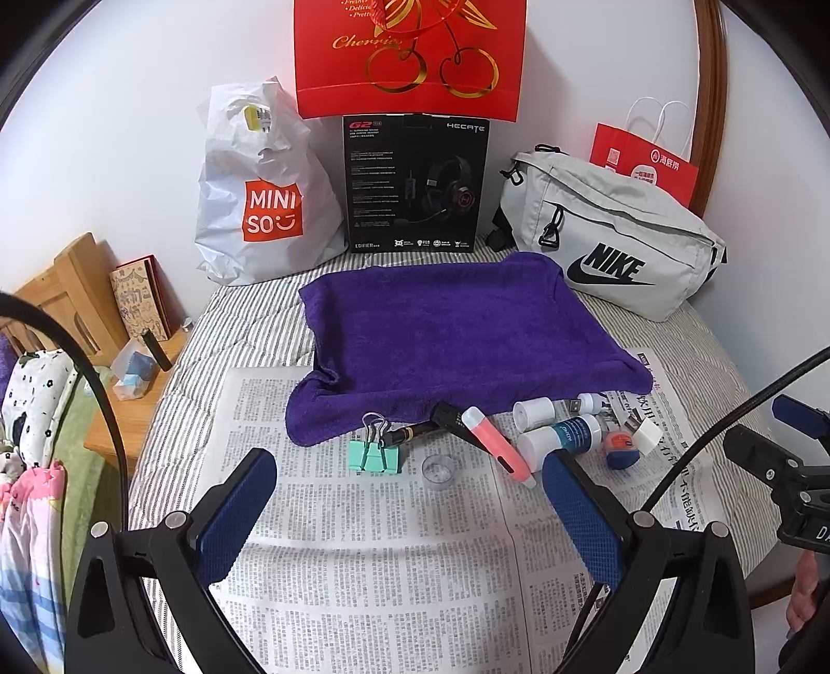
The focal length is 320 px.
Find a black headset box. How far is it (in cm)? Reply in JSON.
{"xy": [413, 169], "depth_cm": 40.7}
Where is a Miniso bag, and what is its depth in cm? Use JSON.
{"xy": [269, 221], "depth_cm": 36.2}
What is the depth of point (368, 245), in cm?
49.8
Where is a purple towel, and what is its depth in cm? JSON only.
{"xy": [491, 335], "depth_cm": 36.9}
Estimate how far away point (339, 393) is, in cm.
29.4
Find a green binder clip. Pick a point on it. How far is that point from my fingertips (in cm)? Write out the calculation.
Where the fingertips would meet: at (409, 443), depth ≈ 13.1 cm
Green binder clip: at (367, 454), depth ≈ 25.4 cm
Forward = object depth - fingertip depth = 25.4 - 13.1 = 12.3 cm
Right of the fingertips ≈ -3.5 cm
Down from the fingertips ≈ 4.3 cm
Total distance = √(forward² + right² + down²) = √(12.3² + (-3.5)² + 4.3²) = 13.5 cm
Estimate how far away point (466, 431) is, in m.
0.253
